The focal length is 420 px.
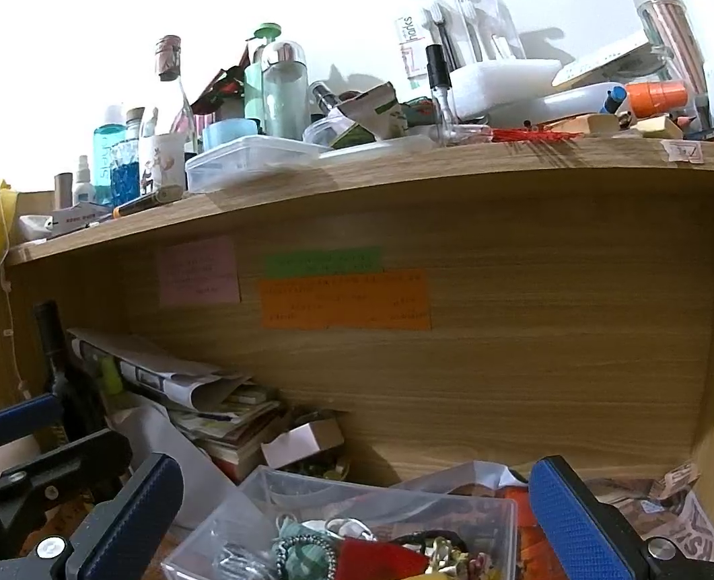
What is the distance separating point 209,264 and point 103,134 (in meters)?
0.226

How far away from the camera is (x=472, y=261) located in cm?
40.9

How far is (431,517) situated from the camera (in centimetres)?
33.6

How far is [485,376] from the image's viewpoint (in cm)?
42.1

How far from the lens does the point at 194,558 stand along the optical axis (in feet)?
0.882

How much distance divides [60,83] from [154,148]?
61.1 cm

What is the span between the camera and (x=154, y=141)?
0.973ft

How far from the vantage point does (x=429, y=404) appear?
449 millimetres

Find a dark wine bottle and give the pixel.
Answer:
[62, 370]

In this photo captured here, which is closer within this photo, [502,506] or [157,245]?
[502,506]

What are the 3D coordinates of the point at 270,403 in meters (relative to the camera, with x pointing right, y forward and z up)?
(-0.105, 0.484, -0.136)

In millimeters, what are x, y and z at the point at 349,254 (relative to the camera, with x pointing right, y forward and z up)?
(-8, 455, 40)

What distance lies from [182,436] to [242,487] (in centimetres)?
10.9

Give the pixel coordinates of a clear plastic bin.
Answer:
(204, 578)

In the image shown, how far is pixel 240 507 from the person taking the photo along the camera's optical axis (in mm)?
340

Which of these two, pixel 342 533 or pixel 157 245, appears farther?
pixel 157 245

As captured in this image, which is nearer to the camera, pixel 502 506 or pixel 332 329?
pixel 502 506

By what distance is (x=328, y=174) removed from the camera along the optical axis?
0.218 meters

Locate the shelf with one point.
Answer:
(433, 175)

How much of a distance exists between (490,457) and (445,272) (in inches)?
8.55
